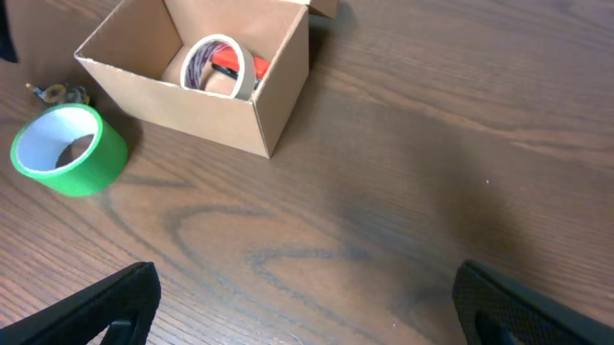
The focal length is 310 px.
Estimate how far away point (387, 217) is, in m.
0.315
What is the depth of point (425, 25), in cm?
43.9
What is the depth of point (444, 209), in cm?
31.7
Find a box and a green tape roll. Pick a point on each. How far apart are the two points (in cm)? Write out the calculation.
Box: at (132, 52), depth: about 35.5 cm
Green tape roll: at (69, 121), depth: about 34.2 cm
Gap across the image: about 10.3 cm
Depth gap = 35.5 - 34.2 = 1.3 cm
Straight-line distance = sqrt(gap across the image^2 + depth gap^2) = sqrt(10.3^2 + 1.3^2) = 10.4 cm
